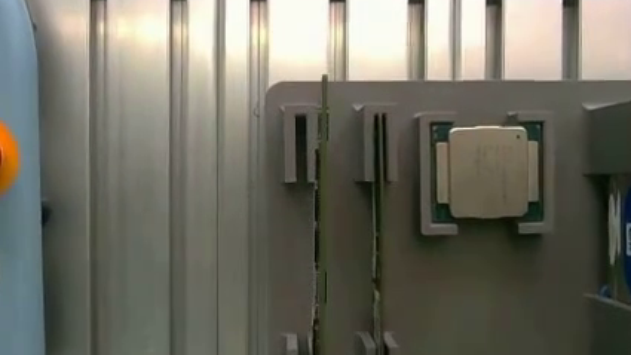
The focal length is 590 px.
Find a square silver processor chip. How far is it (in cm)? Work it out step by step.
Position in the image: (486, 155)
Opposite edges: (489, 126), (489, 219)
Span in pixels = 219 - 126 = 93 px
True span ≈ 4.3 cm
Distance = focal length · true span / span in pixels = 590 · 4.3 / 93 = 27.3 cm
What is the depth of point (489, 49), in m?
0.303
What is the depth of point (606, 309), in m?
0.277
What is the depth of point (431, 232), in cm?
27.6
